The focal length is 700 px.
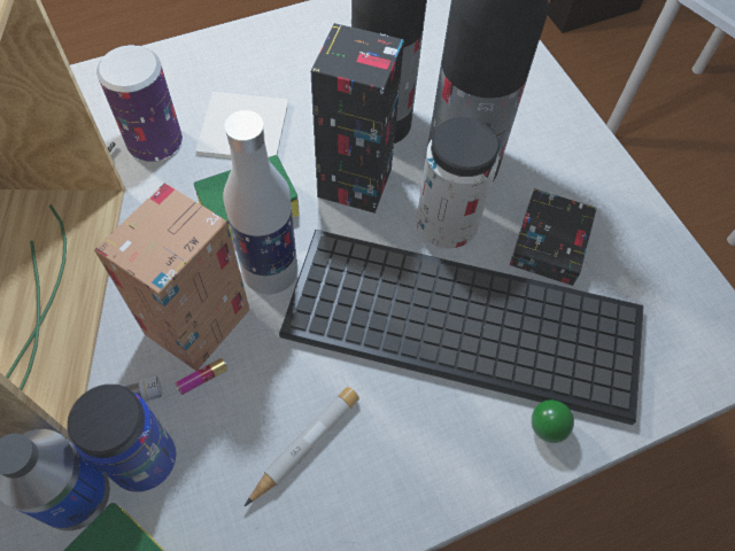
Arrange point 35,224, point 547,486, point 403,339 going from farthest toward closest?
point 35,224 > point 403,339 > point 547,486

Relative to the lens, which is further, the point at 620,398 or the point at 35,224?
the point at 35,224

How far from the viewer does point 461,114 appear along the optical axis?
70.7 centimetres

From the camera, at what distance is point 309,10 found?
3.133 feet

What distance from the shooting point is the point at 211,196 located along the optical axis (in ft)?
2.47

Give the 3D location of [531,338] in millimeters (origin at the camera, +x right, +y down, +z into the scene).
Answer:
(165, 63, 707)

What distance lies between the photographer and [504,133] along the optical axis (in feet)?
2.43

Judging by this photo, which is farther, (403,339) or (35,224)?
(35,224)

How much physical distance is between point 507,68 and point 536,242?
19.4 centimetres

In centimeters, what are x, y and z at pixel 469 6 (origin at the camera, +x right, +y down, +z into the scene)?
(8.9, -23.5, 61.2)

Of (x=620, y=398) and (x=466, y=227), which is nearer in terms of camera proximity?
(x=620, y=398)

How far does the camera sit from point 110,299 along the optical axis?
73.3 cm

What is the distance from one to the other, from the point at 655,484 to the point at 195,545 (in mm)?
1009

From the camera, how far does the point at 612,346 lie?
2.315 ft

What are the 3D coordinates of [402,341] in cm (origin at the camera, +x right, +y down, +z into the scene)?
(3.5, 6.6, 70.4)

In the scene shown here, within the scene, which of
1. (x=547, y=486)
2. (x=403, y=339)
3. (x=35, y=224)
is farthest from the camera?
(x=35, y=224)

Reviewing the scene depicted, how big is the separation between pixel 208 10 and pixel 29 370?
4.891 ft

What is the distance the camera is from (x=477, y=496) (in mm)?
646

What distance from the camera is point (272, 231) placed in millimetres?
641

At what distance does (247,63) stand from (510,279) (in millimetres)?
443

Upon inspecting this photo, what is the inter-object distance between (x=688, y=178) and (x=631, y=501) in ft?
2.65

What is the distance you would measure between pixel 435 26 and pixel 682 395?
22.19 inches

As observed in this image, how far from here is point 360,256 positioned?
74.8 cm
